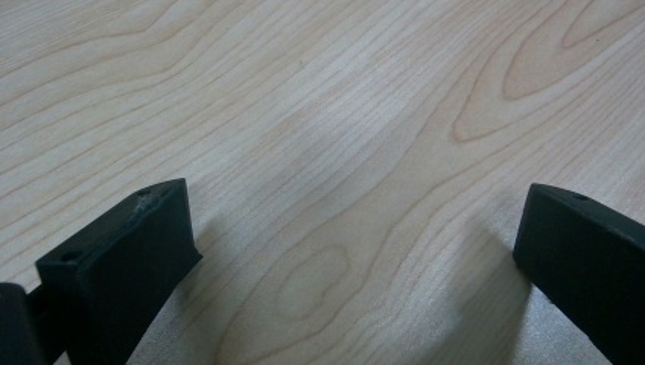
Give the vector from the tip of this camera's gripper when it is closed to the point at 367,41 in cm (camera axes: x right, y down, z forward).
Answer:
(0.7, -6.2, 1.6)

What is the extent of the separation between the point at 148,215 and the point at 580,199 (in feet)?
0.30

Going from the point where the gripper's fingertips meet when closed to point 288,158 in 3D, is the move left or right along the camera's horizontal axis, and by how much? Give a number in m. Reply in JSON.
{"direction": "left", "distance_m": 0.021}

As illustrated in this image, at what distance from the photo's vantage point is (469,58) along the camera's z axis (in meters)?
0.12

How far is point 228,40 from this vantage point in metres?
0.13

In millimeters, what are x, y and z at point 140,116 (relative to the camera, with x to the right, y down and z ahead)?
(-62, -23, 112)

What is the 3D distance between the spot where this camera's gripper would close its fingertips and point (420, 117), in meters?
0.04

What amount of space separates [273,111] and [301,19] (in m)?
0.05

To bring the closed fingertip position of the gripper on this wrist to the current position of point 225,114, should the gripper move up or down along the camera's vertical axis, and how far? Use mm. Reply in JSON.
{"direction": "up", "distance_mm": 30}

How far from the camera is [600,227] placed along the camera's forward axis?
0.201 ft

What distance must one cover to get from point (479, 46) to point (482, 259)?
0.08 metres

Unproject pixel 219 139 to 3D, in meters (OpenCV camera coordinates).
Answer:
(-0.033, -0.014, 0.109)

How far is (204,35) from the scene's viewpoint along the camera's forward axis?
12.9cm

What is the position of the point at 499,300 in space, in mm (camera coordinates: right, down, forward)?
(48, 32, 88)

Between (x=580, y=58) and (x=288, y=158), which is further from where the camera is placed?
(x=580, y=58)

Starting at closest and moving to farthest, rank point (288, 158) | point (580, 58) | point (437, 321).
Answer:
point (437, 321), point (288, 158), point (580, 58)

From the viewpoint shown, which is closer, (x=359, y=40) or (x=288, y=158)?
(x=288, y=158)

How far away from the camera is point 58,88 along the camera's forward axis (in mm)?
117

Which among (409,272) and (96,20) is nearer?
(409,272)

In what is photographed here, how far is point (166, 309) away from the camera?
0.282 ft

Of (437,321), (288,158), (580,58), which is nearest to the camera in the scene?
(437,321)

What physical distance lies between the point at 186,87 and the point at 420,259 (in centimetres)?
9.8

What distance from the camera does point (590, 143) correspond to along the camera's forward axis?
110 mm

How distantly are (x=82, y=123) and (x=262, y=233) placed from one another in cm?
7.5

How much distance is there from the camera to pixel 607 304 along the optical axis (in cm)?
6.1

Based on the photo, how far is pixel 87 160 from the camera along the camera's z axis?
105 mm

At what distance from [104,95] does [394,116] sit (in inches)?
4.05
